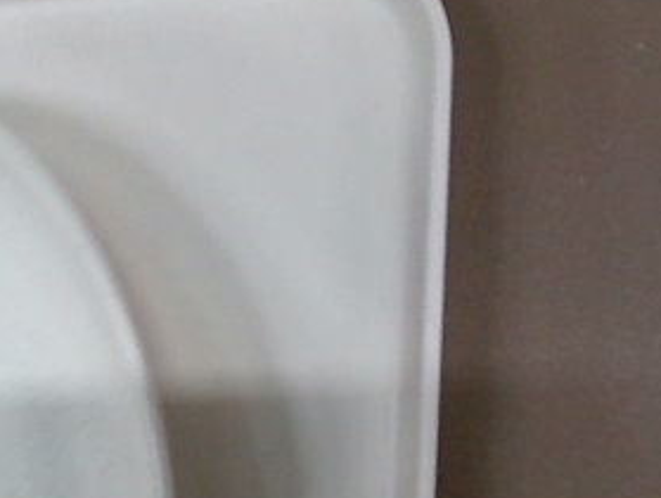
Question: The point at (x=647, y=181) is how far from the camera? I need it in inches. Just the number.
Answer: 6.9

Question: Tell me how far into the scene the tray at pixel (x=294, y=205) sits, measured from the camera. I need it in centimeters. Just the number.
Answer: 18.6

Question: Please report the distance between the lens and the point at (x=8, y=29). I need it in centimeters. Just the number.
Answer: 21.0

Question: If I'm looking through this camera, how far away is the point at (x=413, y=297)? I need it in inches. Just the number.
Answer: 7.0

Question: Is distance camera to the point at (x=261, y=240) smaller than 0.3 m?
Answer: Yep

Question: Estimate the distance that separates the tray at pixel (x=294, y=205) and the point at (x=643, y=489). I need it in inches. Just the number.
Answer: 3.2

